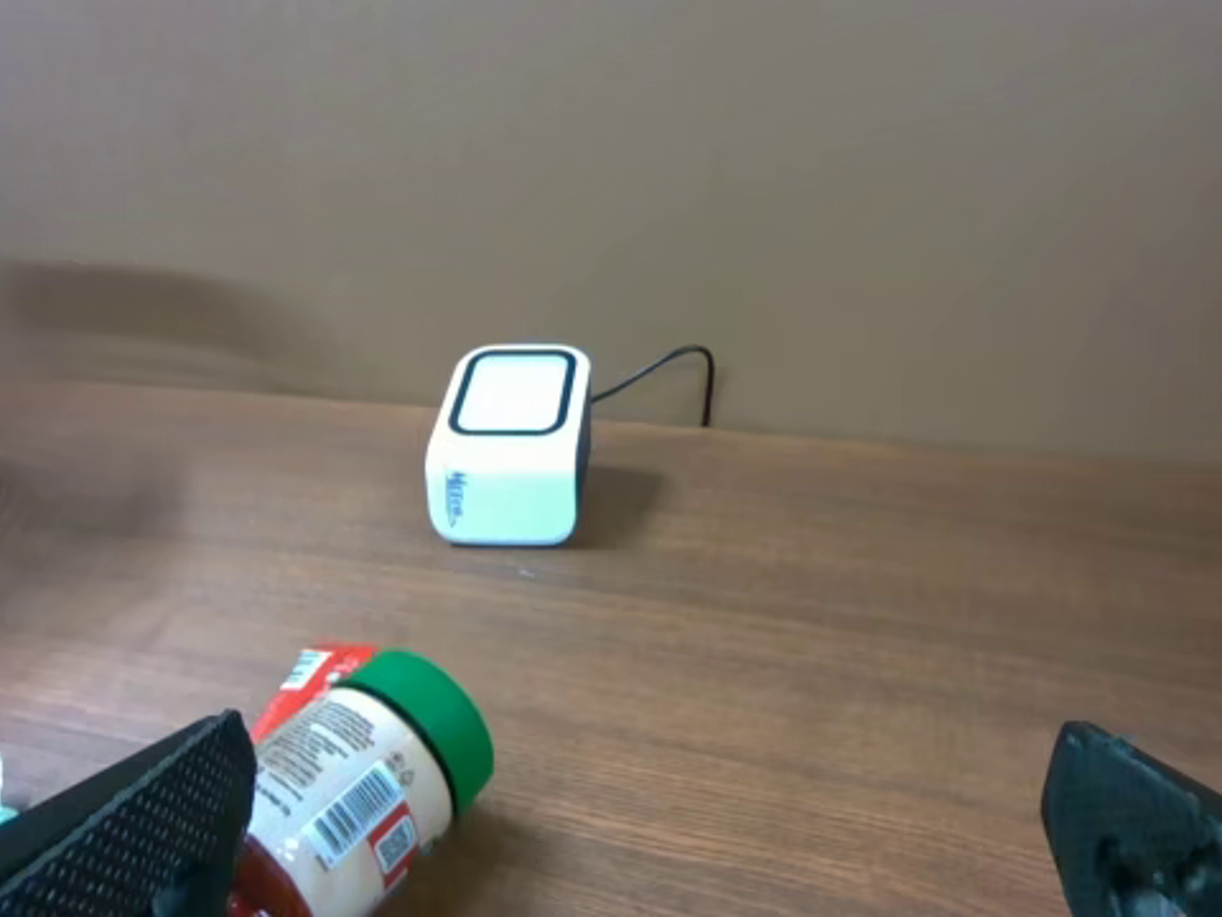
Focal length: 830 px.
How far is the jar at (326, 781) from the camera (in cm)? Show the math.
Actual span ≈ 5.9 cm
Edges: (274, 735), (412, 859)
Span in pixels = √((412 − 274)² + (859 − 735)²) = 186 px
Distance from the camera = focal length × actual span ÷ span in pixels = 830 × 5.9 ÷ 186 = 26.3 cm
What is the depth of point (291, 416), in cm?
69.6
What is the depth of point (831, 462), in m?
0.588
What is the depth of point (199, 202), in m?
0.684
